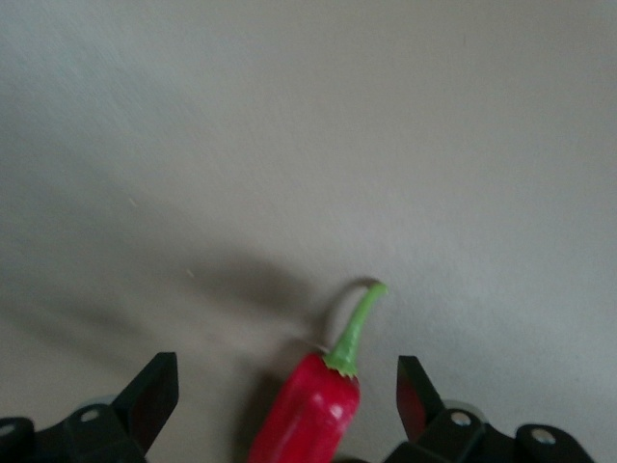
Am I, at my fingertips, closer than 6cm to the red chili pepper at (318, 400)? Yes.
